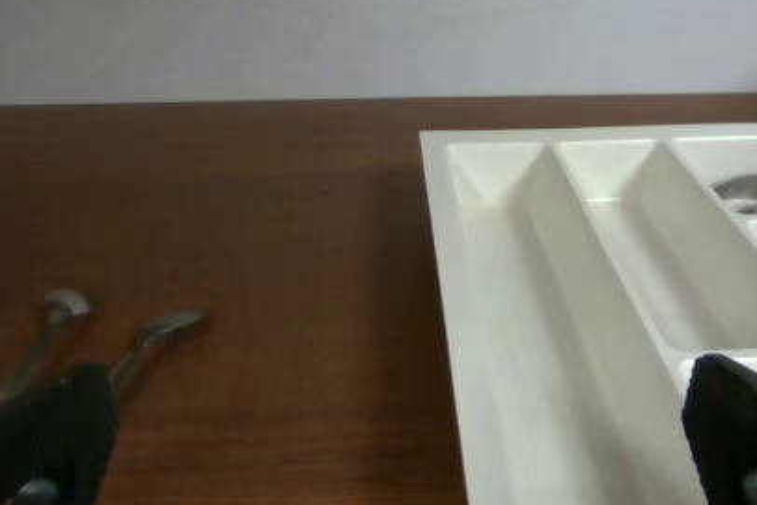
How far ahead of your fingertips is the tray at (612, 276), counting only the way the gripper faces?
Roughly 18.5 cm.

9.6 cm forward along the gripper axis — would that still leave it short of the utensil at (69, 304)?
Yes.

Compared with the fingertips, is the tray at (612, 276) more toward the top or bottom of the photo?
Top.

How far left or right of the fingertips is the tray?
10.7 cm to the right.

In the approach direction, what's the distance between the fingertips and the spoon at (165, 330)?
Roughly 19.3 cm.

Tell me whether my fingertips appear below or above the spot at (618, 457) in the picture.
Above.

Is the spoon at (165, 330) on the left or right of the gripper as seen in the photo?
Left.

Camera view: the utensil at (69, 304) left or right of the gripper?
Left.

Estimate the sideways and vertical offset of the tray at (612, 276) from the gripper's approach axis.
10.7 cm to the right, 11.0 cm down.

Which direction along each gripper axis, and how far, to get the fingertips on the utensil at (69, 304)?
19.6 cm to the left, 15.0 cm down, 21.2 cm forward.

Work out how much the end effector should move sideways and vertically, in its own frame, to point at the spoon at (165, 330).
13.3 cm to the left, 15.3 cm down.

